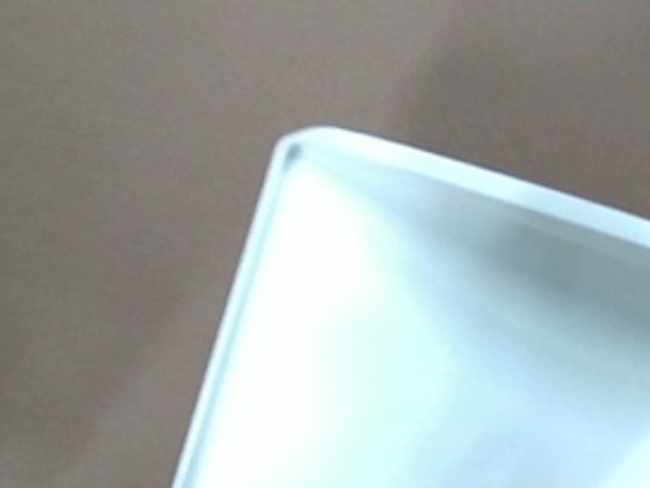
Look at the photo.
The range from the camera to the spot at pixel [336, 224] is 234 millimeters.
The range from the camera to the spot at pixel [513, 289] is 239 millimeters.
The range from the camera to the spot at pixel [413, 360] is 243 millimeters.
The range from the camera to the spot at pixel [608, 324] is 240 millimeters.
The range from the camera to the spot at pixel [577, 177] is 300 millimeters.
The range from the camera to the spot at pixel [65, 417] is 301 millimeters.
